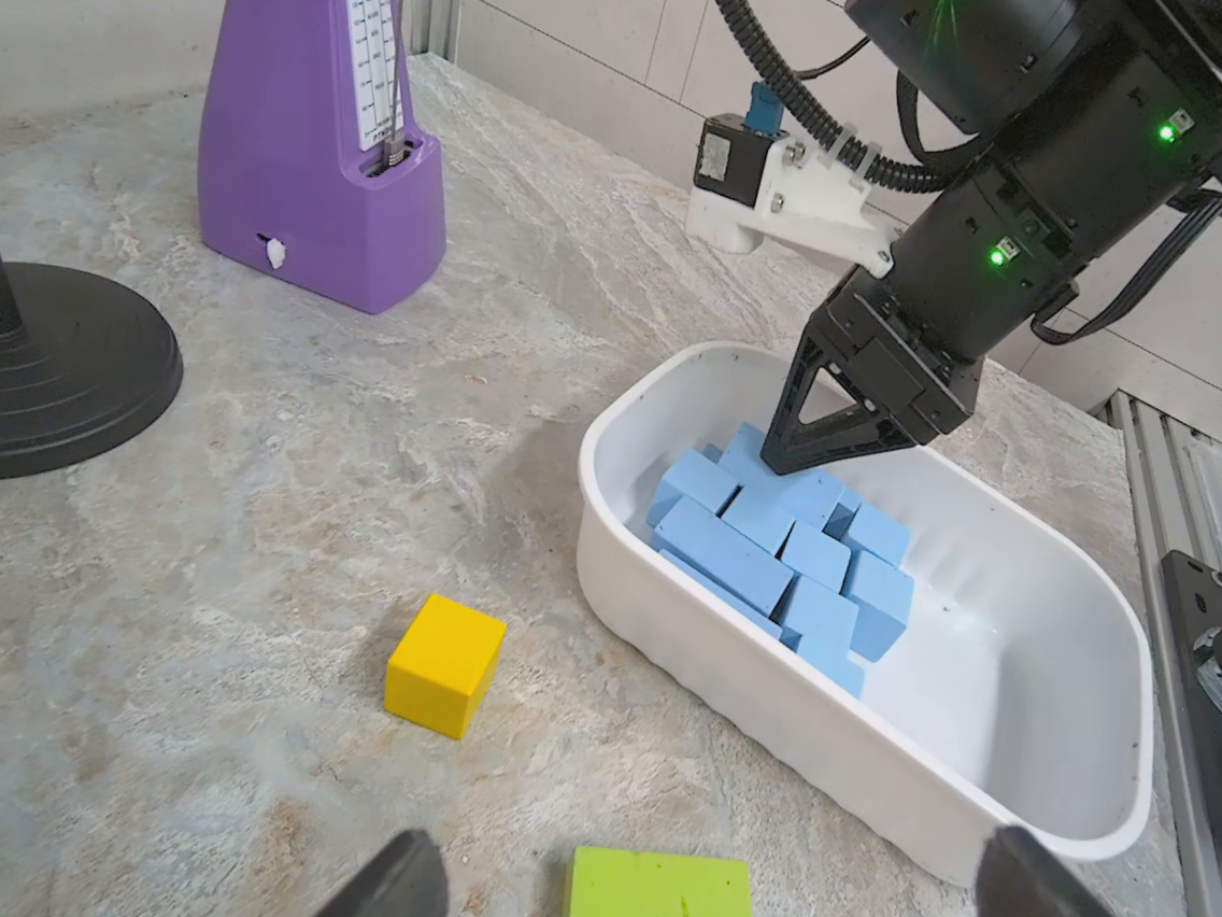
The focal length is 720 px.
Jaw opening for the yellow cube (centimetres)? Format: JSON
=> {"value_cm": 3.2}
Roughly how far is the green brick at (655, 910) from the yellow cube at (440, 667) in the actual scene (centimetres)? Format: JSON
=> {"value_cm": 9.8}
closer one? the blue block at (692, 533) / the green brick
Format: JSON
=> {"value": "green brick"}
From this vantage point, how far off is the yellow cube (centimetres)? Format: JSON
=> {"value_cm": 23.5}
